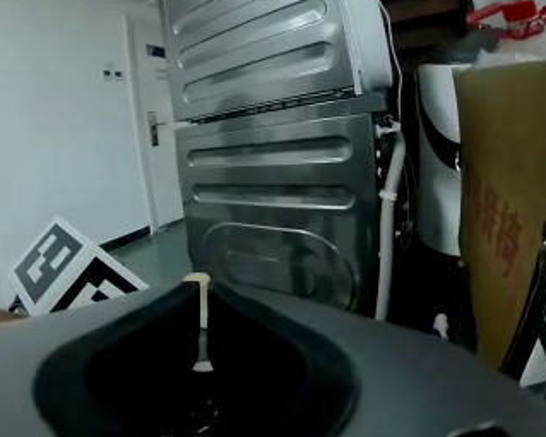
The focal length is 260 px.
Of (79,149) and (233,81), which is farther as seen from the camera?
(79,149)

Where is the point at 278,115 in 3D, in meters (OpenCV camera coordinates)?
(0.016, -0.203, 0.498)

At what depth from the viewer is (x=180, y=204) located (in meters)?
2.512

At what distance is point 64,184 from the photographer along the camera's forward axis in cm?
146.6

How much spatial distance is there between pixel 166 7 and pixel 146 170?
1819 millimetres

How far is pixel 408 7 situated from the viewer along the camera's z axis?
4.455 feet

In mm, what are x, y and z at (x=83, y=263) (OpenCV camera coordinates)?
(-120, 35, 142)

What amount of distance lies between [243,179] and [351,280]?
31.5cm

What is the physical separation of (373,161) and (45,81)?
2055mm

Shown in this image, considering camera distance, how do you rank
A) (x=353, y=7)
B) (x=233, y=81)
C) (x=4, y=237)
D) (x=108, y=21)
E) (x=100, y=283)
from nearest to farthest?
(x=100, y=283) → (x=353, y=7) → (x=233, y=81) → (x=4, y=237) → (x=108, y=21)

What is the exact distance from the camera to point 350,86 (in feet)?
1.410

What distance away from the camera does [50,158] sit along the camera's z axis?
1340 millimetres

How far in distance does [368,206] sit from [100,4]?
2.500 meters

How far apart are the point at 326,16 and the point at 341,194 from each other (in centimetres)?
33.5

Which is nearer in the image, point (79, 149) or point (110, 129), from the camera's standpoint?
point (79, 149)

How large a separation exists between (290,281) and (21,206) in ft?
5.868

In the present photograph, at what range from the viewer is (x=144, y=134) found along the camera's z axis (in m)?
2.009

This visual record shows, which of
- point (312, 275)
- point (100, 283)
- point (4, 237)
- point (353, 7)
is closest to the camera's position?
point (100, 283)

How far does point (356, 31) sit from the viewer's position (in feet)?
1.332

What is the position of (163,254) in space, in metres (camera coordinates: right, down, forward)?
(-0.834, 0.309, 1.931)

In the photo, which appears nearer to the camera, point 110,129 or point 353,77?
point 353,77

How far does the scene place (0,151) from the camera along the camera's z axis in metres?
1.031

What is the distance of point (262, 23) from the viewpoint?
433mm
